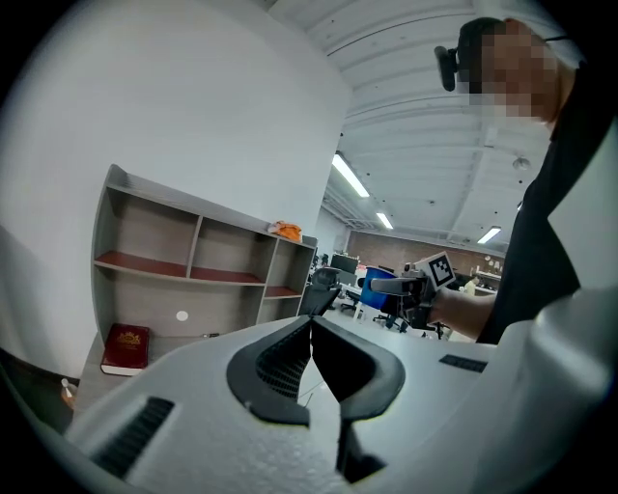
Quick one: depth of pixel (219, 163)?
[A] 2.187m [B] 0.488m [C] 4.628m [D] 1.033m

B

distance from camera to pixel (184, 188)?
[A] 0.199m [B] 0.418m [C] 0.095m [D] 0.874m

B

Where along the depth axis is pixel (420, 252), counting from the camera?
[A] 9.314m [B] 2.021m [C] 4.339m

C

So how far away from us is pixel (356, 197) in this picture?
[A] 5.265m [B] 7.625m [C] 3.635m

C

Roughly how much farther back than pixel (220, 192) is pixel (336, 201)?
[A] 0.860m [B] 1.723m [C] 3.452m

C

